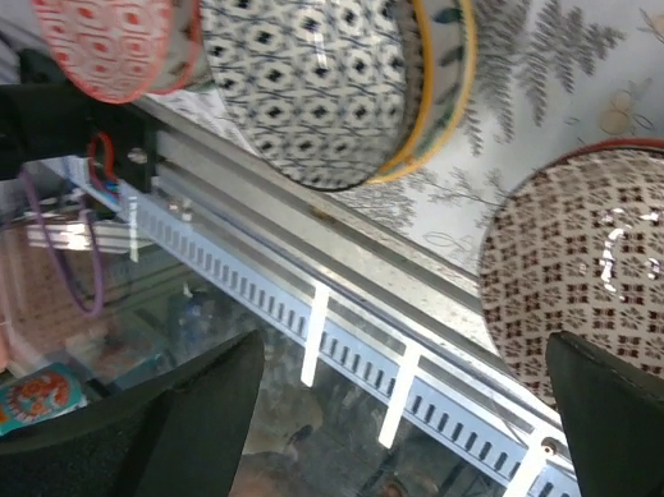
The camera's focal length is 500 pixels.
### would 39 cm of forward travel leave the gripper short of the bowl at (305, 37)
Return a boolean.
false

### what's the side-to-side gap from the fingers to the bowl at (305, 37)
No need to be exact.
About 5 cm left.

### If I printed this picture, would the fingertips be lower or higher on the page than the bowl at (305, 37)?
In the picture, the fingertips appear lower than the bowl at (305, 37).

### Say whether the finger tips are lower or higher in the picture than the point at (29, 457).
The finger tips are higher in the picture.

